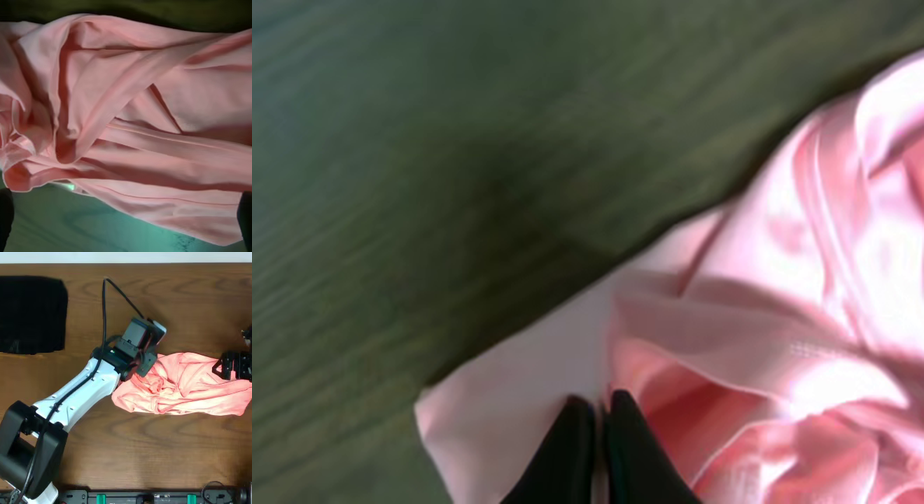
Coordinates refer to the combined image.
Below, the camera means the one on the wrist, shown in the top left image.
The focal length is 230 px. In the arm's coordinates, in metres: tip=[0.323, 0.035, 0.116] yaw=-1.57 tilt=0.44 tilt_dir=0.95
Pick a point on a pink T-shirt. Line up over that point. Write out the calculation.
Pink T-shirt: pixel (135, 111)
Spot straight below the gripper: (172, 144)
Error right in the picture ≈ -0.035 m
Error up in the picture ≈ 0.027 m
Picture right, in the arm's axes = (cos(yaw), sin(yaw)) = (cos(-1.57), sin(-1.57)) = (0.001, -1.000)
Picture up, in the arm's axes = (-sin(yaw), cos(yaw)) = (1.000, 0.001)
Move = error right × picture right + error up × picture up = -0.035 × (0.001, -1.000) + 0.027 × (1.000, 0.001) = (0.027, 0.035) m
Target = tip + move = (0.323, 0.035) + (0.027, 0.035) = (0.350, 0.070) m
Distance to move = √(0.027² + 0.035²) = 0.044 m
Lined up before the move (within 0.02 m)? 0.044 ≥ 0.02, so no
